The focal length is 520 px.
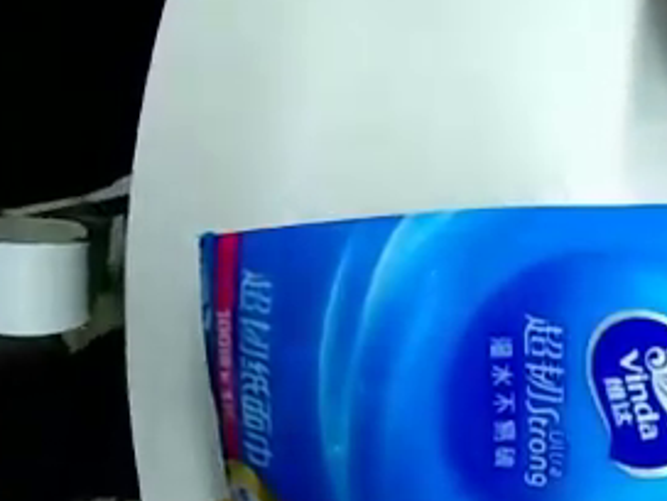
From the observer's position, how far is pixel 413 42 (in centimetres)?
15.0

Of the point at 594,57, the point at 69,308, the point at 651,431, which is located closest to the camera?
the point at 651,431

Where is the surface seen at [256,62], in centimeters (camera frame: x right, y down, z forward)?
(-2.7, -5.8, 15.5)

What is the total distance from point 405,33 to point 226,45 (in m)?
0.06

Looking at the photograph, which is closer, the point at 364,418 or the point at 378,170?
the point at 364,418

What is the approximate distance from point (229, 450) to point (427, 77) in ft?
0.40

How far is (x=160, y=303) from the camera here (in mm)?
161

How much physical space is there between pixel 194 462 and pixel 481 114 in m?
0.15

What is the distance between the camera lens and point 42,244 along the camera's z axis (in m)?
0.29

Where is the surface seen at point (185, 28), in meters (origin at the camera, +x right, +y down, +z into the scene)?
(-0.053, -0.072, 0.157)

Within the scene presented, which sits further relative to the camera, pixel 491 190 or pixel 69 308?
pixel 69 308

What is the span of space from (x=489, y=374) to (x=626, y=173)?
4.76 inches

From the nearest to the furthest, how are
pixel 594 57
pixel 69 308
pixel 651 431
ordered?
pixel 651 431 < pixel 594 57 < pixel 69 308

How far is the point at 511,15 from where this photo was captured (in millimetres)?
146

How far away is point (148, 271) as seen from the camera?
16.1 centimetres

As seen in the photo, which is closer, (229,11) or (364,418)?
(364,418)

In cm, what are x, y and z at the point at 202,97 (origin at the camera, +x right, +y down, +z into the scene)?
(-4.4, -4.8, 15.7)

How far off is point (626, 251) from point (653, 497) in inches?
1.28

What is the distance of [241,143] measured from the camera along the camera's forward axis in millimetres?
156

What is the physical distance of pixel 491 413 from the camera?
58 mm

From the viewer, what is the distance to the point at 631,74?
143mm

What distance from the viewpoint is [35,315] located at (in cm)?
28.2
